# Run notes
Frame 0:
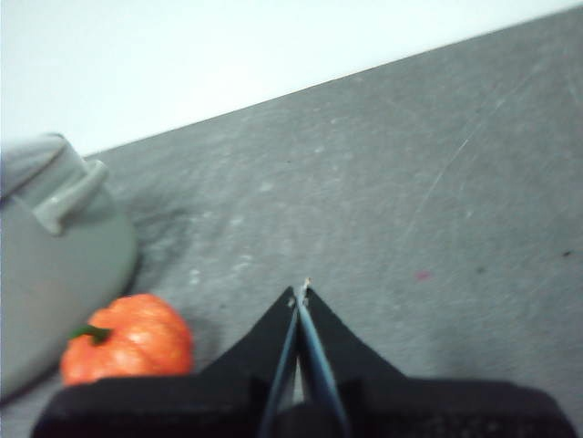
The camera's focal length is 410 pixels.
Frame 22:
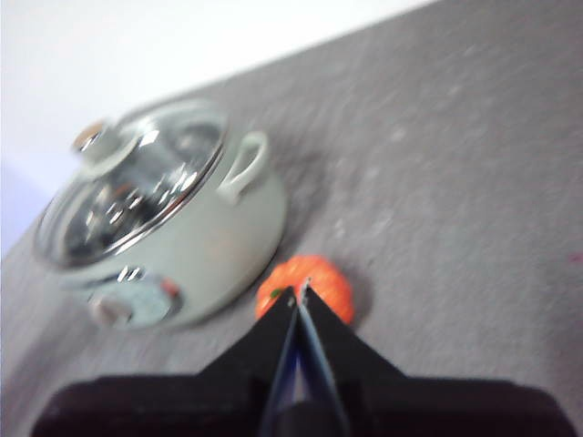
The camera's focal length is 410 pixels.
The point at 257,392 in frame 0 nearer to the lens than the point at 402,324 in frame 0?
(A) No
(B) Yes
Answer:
(B) Yes
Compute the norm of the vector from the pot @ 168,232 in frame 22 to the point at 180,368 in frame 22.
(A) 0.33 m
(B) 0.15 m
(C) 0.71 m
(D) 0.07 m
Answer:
(B) 0.15 m
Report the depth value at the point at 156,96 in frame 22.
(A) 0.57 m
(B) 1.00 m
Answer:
(B) 1.00 m
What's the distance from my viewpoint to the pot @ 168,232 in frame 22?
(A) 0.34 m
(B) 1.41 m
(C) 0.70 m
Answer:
(A) 0.34 m
